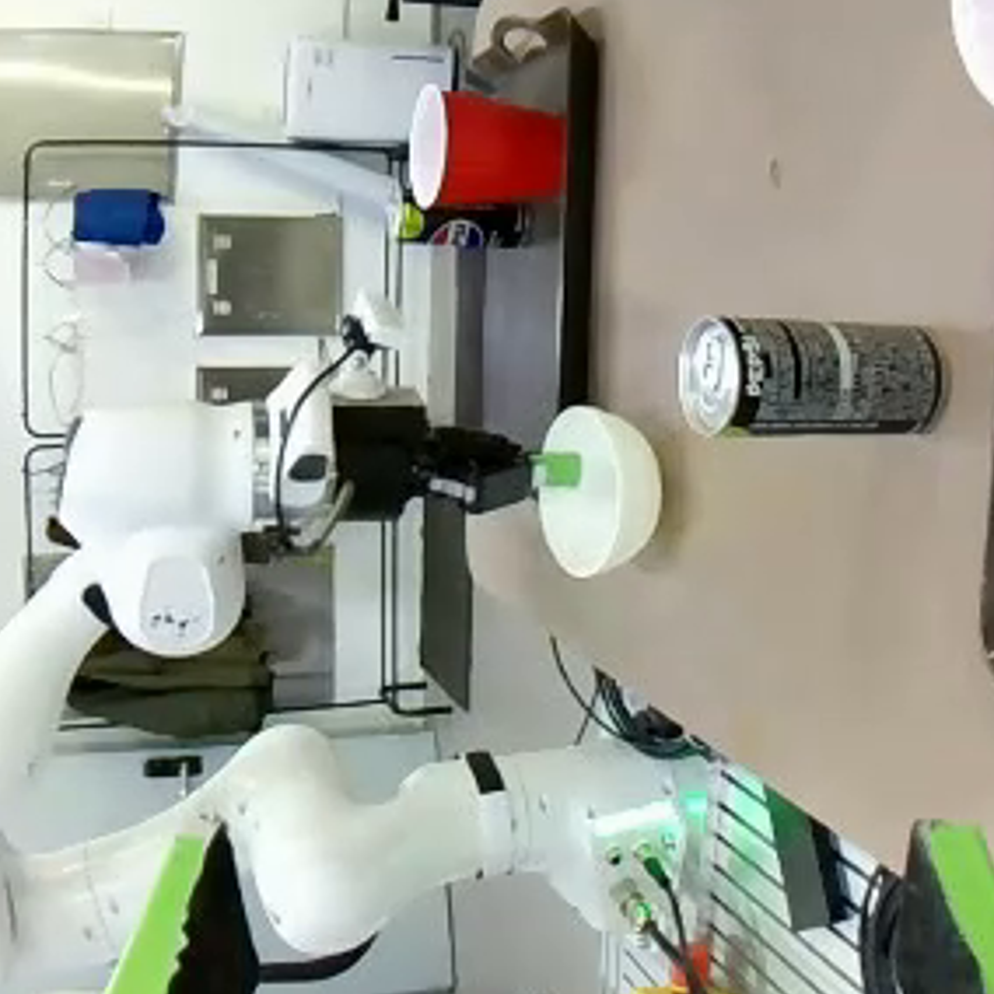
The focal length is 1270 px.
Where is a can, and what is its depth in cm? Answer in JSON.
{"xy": [754, 376], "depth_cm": 52.0}
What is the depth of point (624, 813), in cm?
111.0
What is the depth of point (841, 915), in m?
0.91
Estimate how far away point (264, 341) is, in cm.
435.4
